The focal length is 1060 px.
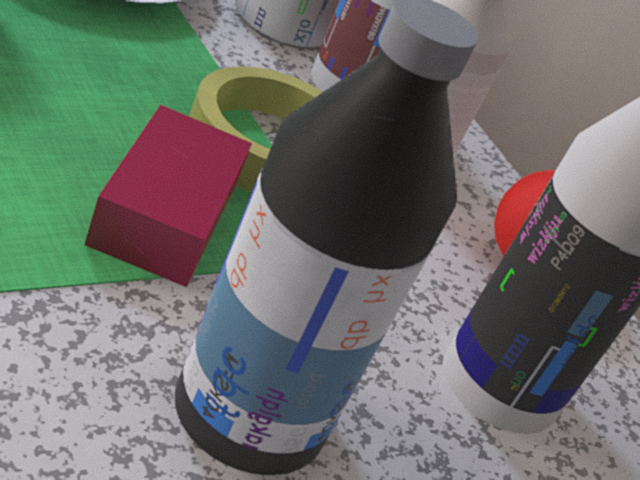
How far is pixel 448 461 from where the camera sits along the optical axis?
0.475m

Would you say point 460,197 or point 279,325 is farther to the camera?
point 460,197

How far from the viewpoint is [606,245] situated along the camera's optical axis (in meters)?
0.438

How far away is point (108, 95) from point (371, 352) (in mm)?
269

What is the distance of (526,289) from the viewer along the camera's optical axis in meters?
0.468

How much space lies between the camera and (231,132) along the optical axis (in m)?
0.570

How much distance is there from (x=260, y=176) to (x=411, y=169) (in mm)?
61

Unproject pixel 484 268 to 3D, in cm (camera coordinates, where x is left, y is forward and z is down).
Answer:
(-9.4, 60.3, 1.6)

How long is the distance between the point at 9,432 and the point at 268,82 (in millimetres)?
295

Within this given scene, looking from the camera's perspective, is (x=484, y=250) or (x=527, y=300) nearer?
(x=527, y=300)

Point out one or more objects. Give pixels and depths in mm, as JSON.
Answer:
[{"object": "block", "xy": [168, 195], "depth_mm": 498}]

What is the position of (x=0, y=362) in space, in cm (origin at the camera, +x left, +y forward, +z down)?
(13.0, 42.8, 5.0)

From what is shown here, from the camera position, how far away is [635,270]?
44.3 centimetres

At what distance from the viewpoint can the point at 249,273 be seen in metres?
0.384

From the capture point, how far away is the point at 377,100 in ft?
1.137

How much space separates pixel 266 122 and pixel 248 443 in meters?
0.267

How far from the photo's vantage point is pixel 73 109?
1.892ft

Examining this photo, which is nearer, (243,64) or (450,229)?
(450,229)
